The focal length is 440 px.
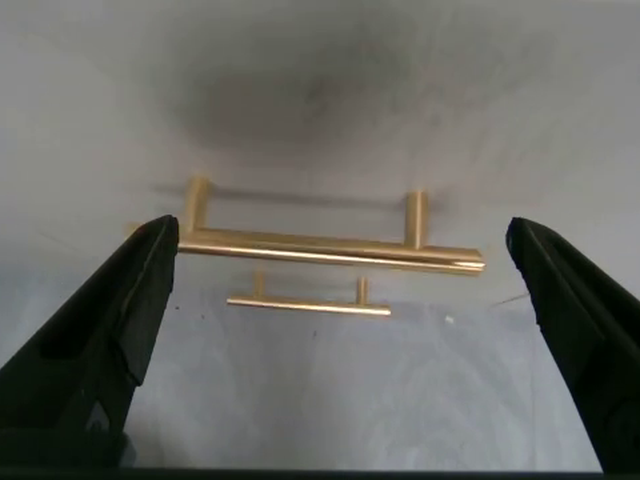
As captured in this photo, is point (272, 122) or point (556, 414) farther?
point (556, 414)

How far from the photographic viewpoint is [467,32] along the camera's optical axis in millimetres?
112

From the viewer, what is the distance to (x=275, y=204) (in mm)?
240

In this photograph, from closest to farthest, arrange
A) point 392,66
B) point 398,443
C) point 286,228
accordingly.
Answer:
point 392,66 → point 286,228 → point 398,443

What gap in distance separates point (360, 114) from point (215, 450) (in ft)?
1.722

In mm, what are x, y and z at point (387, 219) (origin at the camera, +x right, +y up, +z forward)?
(38, 12, 250)

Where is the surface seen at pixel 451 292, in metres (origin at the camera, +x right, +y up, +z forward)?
(0.131, -0.052, 0.441)

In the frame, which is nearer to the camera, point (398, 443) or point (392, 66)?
point (392, 66)

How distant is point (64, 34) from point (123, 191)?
0.124 m

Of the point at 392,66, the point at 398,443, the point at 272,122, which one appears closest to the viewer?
the point at 392,66

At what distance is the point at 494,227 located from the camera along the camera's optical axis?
0.827 feet

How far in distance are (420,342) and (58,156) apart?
0.493 meters

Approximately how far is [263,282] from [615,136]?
1.043 feet

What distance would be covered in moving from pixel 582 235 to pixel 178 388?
0.504m

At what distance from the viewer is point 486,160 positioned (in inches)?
7.07

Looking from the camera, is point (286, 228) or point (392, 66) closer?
point (392, 66)

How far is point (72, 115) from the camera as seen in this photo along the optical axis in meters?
0.166

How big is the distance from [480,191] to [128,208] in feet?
0.650

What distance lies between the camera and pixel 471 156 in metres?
0.176

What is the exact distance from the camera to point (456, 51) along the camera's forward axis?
0.389 ft

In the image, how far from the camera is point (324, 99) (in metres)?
0.144

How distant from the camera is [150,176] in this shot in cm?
21.4

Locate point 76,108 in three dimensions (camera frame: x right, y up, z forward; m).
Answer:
(-0.090, 0.049, 0.160)
